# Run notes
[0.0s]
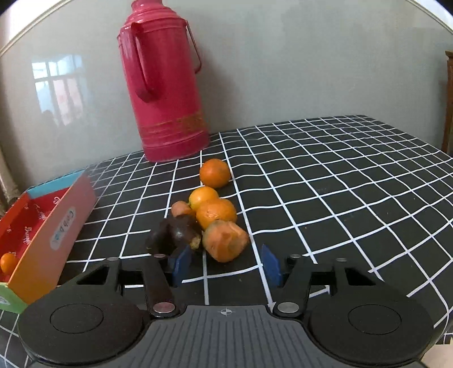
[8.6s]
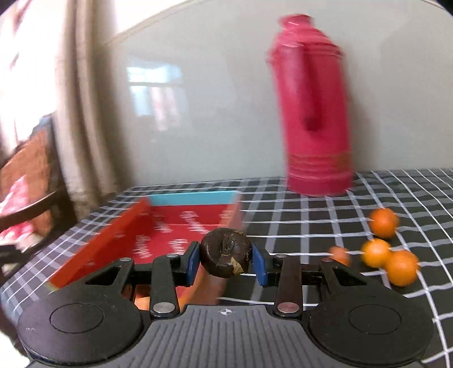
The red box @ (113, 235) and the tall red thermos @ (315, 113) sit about 357 mm from each other.
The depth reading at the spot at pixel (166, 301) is 61 mm.
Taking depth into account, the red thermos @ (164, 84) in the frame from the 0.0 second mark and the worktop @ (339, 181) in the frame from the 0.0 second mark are 325 mm apart.
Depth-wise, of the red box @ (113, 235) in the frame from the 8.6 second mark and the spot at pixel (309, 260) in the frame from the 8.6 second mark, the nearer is the spot at pixel (309, 260) in the frame from the 8.6 second mark.
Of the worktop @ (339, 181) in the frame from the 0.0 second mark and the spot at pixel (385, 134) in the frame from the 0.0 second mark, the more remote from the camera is the spot at pixel (385, 134) in the frame from the 0.0 second mark.
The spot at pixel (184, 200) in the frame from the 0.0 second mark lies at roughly 273 mm from the camera.
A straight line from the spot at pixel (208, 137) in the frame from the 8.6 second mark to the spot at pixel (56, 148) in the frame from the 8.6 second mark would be 606 mm long.
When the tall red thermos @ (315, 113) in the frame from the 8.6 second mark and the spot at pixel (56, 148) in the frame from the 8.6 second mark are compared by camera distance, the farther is the spot at pixel (56, 148) in the frame from the 8.6 second mark.
